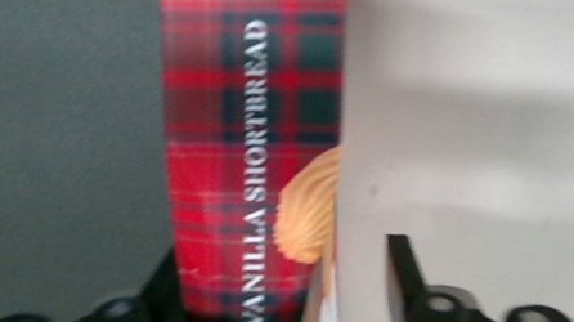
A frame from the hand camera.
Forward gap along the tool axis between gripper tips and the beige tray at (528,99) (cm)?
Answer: 6.2 centimeters.
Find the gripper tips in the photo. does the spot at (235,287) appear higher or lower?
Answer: Lower.
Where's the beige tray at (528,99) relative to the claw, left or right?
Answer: Right.
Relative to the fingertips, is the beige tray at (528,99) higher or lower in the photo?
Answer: Higher.
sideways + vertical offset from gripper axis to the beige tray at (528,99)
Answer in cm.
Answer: Right 10.2 centimeters, up 3.9 centimeters.
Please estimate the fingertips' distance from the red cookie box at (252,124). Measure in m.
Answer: 0.072 meters.
